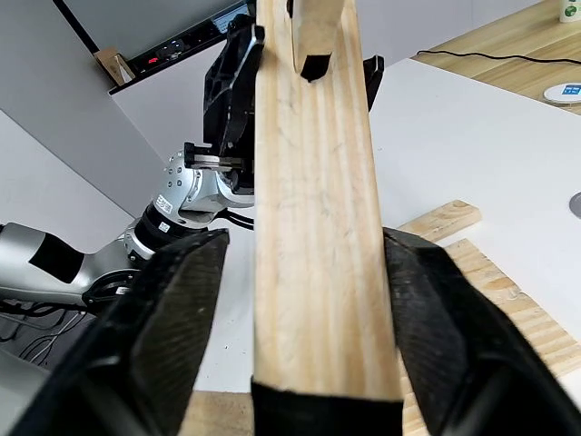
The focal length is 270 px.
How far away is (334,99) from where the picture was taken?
0.314 feet

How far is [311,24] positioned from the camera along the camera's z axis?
0.085 meters

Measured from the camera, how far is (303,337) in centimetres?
7.5

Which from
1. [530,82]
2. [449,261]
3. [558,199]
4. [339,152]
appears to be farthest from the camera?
[530,82]

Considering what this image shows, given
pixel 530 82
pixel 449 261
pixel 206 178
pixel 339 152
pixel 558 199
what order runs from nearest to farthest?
pixel 449 261 → pixel 339 152 → pixel 206 178 → pixel 558 199 → pixel 530 82

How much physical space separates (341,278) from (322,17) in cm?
7.9

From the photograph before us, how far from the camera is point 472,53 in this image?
74.3cm

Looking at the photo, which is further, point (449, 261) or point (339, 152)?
point (339, 152)

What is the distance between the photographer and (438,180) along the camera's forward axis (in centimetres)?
43.5

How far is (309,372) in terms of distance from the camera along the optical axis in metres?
0.072

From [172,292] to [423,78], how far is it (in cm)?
84.2

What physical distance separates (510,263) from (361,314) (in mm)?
311

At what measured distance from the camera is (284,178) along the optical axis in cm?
9.0

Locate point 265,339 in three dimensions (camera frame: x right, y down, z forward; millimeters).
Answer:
(-8, 31, 75)

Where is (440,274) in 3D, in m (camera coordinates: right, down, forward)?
(0.033, 0.011, 0.063)

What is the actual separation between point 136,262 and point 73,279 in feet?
0.214

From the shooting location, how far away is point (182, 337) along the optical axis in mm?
66

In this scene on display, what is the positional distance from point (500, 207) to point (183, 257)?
41.0 centimetres

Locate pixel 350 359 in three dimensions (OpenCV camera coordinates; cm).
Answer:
(1.4, 3.5, 7.3)

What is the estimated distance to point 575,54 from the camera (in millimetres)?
551

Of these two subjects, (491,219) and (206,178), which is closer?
(206,178)

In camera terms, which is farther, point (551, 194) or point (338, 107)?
point (551, 194)

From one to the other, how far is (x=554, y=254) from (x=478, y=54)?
67.3cm
